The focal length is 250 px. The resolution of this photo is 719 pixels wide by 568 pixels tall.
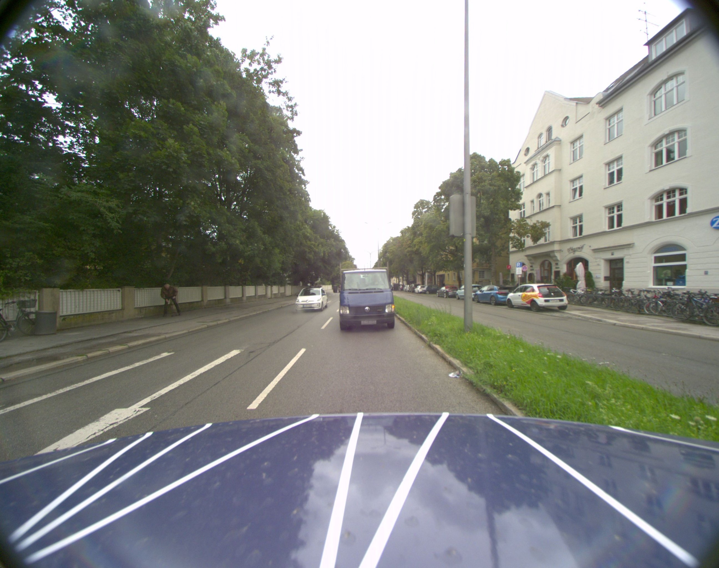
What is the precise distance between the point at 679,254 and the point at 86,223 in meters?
30.1

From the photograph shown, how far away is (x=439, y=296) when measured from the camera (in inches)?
1258

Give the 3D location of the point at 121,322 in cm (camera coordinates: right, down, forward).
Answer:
(-1036, 156, 1093)

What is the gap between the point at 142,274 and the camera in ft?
39.5

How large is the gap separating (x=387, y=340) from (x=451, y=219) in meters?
3.81

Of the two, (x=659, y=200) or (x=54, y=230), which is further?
(x=659, y=200)

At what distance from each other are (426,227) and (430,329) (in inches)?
1138

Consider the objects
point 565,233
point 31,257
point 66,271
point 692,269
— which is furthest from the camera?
point 565,233

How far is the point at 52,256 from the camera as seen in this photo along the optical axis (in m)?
8.30

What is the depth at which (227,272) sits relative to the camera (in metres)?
19.6

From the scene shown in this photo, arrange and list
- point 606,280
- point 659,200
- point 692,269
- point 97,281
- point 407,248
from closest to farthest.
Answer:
point 97,281 → point 692,269 → point 659,200 → point 606,280 → point 407,248

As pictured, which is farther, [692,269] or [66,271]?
[692,269]

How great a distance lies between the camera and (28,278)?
7849 millimetres

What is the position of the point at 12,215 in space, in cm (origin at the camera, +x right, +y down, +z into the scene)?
(-1063, -216, 769)

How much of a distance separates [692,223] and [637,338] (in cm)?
1424

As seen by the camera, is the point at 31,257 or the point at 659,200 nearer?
the point at 31,257

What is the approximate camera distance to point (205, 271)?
17097 mm

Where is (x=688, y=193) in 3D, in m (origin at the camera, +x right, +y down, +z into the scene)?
(19.58, -5.58, 15.09)

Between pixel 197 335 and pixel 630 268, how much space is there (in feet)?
90.0

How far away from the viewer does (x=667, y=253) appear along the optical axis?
16346mm

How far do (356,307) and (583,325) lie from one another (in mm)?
9591

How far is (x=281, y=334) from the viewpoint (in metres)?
9.02

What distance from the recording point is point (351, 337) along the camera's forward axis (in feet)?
26.4
